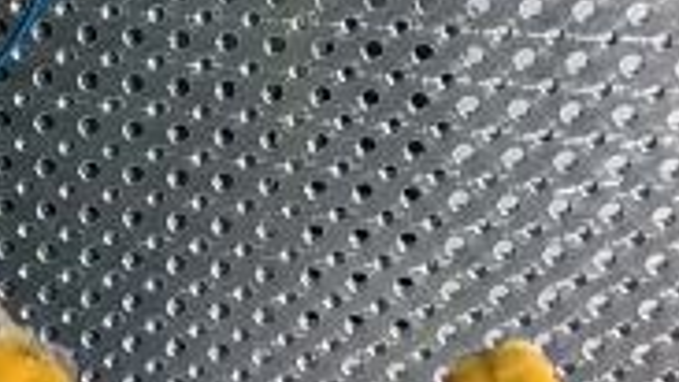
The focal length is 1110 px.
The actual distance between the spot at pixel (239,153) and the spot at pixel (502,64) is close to 11.4 centimeters.
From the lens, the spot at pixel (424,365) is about 48.9 centimeters away.
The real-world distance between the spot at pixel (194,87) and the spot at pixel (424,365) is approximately 15.6 centimeters.
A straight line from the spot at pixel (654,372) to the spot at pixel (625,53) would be 13.5 centimeters long.
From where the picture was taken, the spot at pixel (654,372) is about 48.0 centimeters away.
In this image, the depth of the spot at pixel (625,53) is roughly 44.4 centimeters.
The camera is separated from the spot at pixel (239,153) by 47.1 centimeters.
